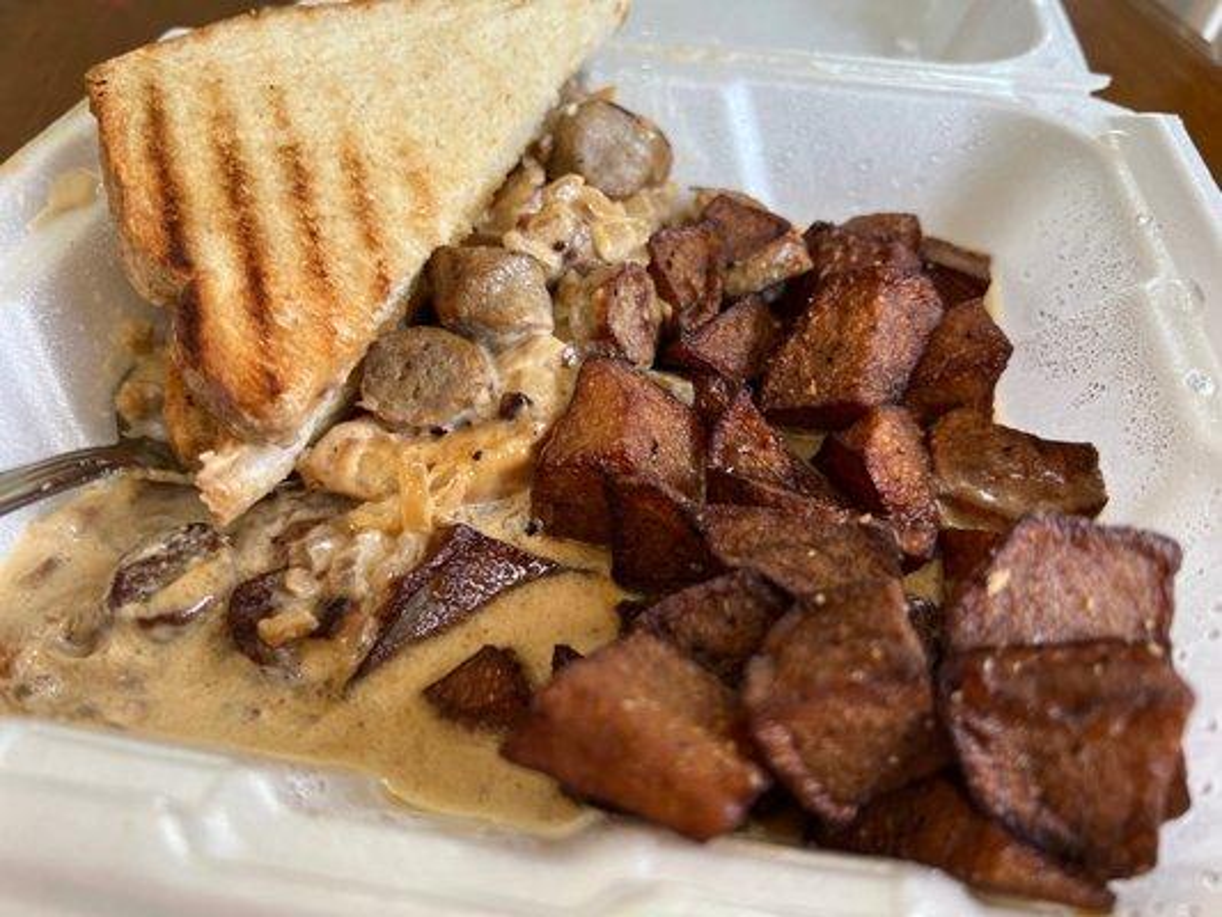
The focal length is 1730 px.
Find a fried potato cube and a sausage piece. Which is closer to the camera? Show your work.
Fried potato cube: at (643, 737), depth ~ 23.3 cm
Sausage piece: at (427, 379), depth ~ 29.3 cm
Comparison: 23.3 < 29.3
Closer: fried potato cube
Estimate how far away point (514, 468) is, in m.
0.29
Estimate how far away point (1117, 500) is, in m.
0.30
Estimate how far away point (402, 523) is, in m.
0.29
